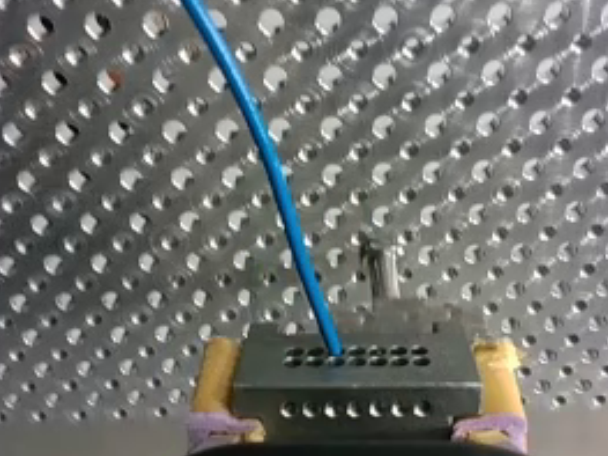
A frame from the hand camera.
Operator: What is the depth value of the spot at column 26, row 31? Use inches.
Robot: approximately 10.4 inches
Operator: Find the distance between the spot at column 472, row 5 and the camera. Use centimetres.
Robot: approximately 25.5 centimetres
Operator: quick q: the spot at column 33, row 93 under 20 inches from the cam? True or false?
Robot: true
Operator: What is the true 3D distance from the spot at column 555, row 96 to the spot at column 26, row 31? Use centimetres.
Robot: approximately 20.1 centimetres
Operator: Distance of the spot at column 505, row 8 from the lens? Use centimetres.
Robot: approximately 25.5 centimetres
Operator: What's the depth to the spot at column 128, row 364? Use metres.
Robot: approximately 0.350 metres
